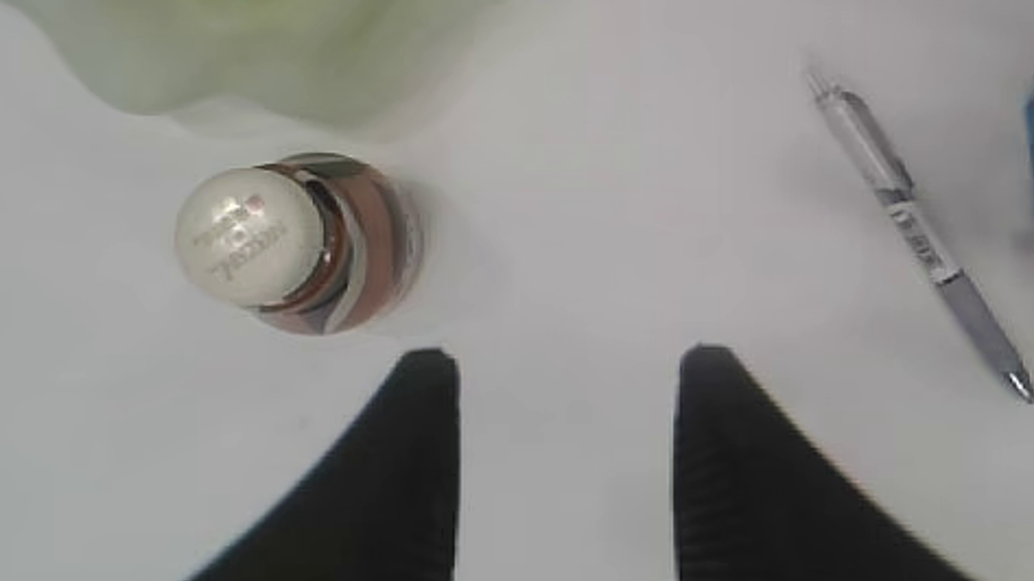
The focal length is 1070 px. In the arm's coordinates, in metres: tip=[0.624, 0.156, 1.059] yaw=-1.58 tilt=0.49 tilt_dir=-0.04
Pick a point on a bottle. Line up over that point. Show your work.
Bottle: pixel (309, 239)
Where the gripper would land: (541, 316)
Offset right in the image ≈ -0.056 m
Offset up in the image ≈ 0.024 m
Image right, in the arm's axes = (cos(yaw), sin(yaw)) = (cos(-1.58), sin(-1.58)) = (-0.009, -1.000)
Image up, in the arm's axes = (-sin(yaw), cos(yaw)) = (1.000, -0.009)
Move = offset right · image right + offset up · image up = -0.056 · (-0.009, -1.000) + 0.024 · (1.000, -0.009) = (0.025, 0.056) m
New position = tip + move = (0.624, 0.156) + (0.025, 0.056) = (0.649, 0.212) m
Distance to move = √(0.025² + 0.056²) = 0.061 m
Lined up to begin with (within 0.02 m)? 0.061 ≥ 0.02, so no
